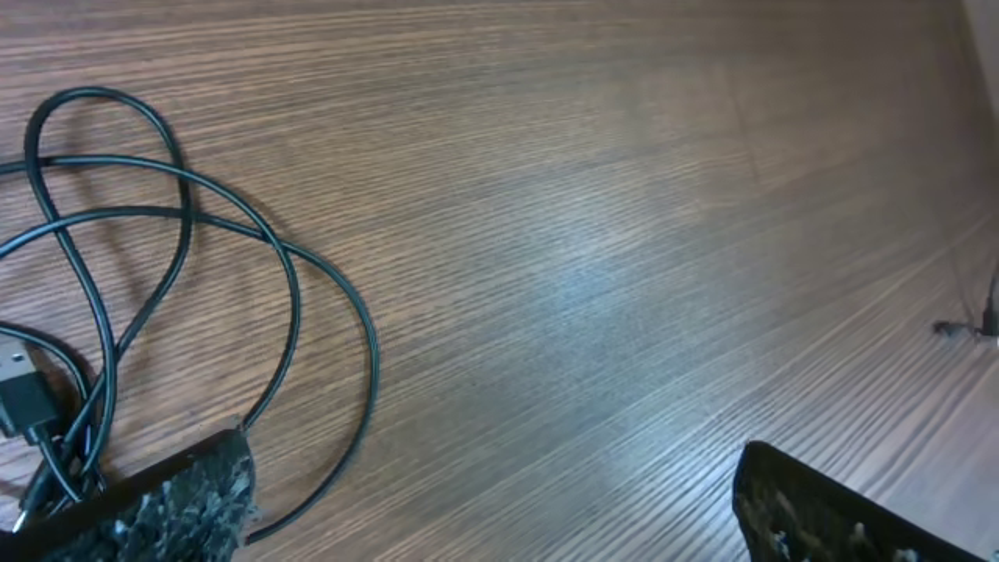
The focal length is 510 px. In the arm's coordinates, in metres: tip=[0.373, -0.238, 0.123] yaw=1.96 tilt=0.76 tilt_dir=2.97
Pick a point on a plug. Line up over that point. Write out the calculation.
Plug: pixel (28, 411)
Spot straight below the gripper: (352, 407)
Offset right in the picture ≈ -0.103 m
Offset up in the picture ≈ 0.002 m
Picture right, in the arm's axes = (cos(yaw), sin(yaw)) = (cos(1.96), sin(1.96)) = (-0.379, 0.925)
Picture up, in the arm's axes = (-sin(yaw), cos(yaw)) = (-0.925, -0.379)
Move = offset right · picture right + offset up · picture up = -0.103 · (-0.379, 0.925) + 0.002 · (-0.925, -0.379) = (0.037, -0.096) m
New position = tip + move = (0.373, -0.238) + (0.037, -0.096) = (0.410, -0.334) m
Length of the move = √(0.037² + (-0.096)²) = 0.103 m
Lined up already (within 0.02 m)? 0.103 ≥ 0.02, so no
